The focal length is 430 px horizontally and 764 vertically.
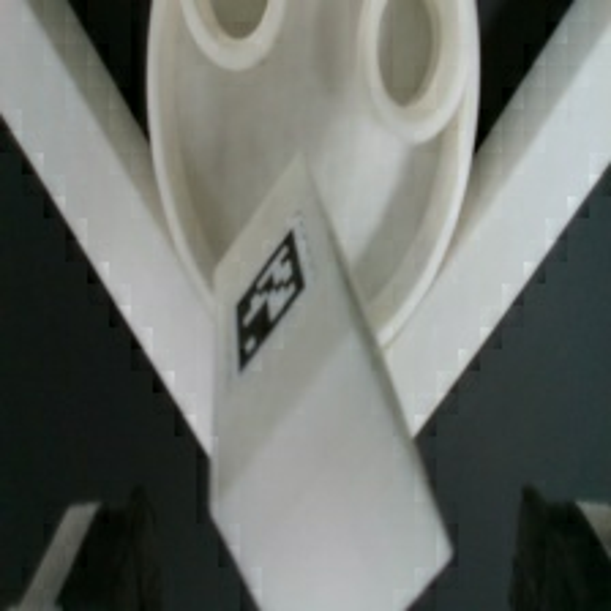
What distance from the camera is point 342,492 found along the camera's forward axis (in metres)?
0.080

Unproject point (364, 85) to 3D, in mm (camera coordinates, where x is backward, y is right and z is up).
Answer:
(-152, 19, 43)

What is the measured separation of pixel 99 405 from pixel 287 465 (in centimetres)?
12.9

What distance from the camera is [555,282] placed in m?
0.174

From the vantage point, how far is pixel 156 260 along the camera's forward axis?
138 millimetres

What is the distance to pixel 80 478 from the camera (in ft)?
0.601

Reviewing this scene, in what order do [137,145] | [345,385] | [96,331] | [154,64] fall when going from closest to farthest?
[345,385] < [154,64] < [137,145] < [96,331]

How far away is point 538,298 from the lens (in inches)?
6.90

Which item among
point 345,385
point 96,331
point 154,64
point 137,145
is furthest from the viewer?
point 96,331

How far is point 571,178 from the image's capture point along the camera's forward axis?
0.137 meters

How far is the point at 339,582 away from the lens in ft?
0.271

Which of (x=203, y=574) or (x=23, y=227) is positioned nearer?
(x=23, y=227)

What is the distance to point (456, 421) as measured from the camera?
0.601 ft

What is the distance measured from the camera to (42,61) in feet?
0.418

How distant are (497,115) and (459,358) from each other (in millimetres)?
56

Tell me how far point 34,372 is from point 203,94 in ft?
0.318

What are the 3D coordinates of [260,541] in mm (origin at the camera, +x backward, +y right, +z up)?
(-80, -9, -25)

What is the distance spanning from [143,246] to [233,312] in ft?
0.149

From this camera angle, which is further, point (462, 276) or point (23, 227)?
point (23, 227)

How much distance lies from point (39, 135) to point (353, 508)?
0.376ft

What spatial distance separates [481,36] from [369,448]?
11.7 centimetres

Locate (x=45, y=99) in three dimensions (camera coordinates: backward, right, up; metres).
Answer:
(-0.129, -0.079, 0.034)

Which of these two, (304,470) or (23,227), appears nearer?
(304,470)
